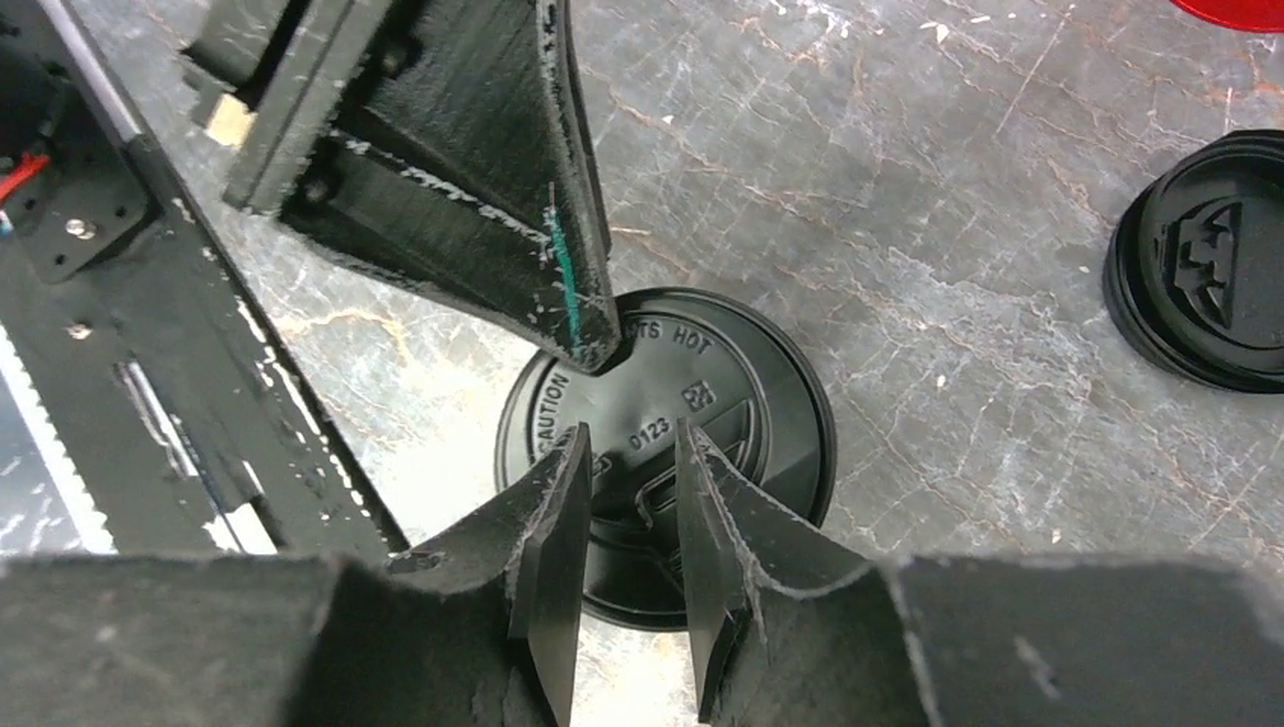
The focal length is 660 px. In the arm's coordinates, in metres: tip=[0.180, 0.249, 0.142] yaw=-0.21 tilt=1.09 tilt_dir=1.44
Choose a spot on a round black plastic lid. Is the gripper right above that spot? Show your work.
Round black plastic lid: at (710, 367)
Where the gripper would land: (640, 443)
Offset right in the picture ≈ 0.018 m
Offset up in the picture ≈ 0.019 m
Picture right, in the arm's axes = (cos(yaw), sin(yaw)) = (cos(-0.21), sin(-0.21)) = (0.978, -0.208)
Picture up, in the arm's axes = (-sin(yaw), cos(yaw)) = (0.208, 0.978)
Move = offset right × picture right + offset up × picture up = 0.018 × (0.978, -0.208) + 0.019 × (0.208, 0.978) = (0.022, 0.015) m
New position = tip + move = (0.180, 0.249) + (0.022, 0.015) = (0.202, 0.264) m
Distance to move = √(0.022² + 0.015²) = 0.027 m
Lined up (within 0.02 m)? 0.027 ≥ 0.02, so no
